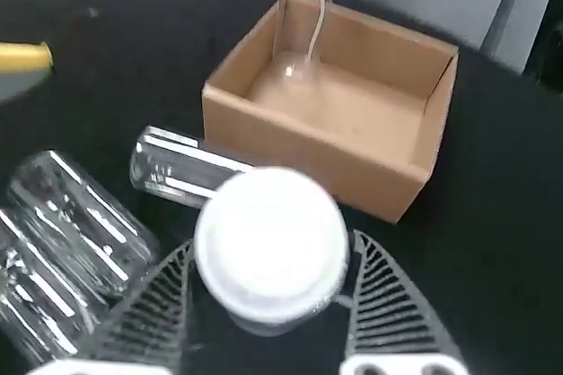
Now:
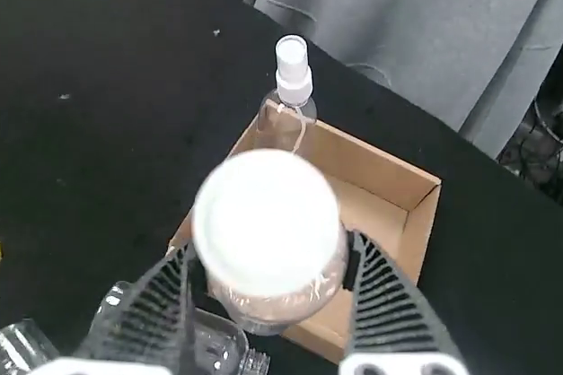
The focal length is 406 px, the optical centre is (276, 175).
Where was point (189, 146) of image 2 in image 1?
[210, 45]
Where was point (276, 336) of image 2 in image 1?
hidden
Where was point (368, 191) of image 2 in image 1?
[385, 85]
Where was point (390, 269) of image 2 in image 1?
on the gripper
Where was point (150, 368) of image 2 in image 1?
on the gripper
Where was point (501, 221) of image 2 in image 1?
[517, 110]
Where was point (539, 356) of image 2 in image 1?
out of view
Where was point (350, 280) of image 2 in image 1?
on the gripper
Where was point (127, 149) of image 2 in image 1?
[149, 45]
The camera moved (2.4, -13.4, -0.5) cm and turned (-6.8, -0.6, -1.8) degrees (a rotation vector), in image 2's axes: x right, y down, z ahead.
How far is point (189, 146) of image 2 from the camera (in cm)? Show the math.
Same point in image 1: (210, 45)
Lens distortion: small
Without the rotation = (210, 45) rotated by (6.8, 0.6, 1.8) degrees = (216, -12)
Disparity in y = -12 - 146 = -158 px
Pixels from centre = -12 - 175 = -187 px
Depth = (focal length × move down - pixels from centre × move ahead) / disparity = (406 × (-13.4) - (-187) × (-0.5)) / (-158) = (-5440.4 - 93.5) / (-158) = -5533.9 / (-158) = 35.0 cm
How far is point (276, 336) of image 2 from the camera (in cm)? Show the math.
Same point in image 1: hidden, so can't triangulate
Estimated depth ≈ 28.9 cm
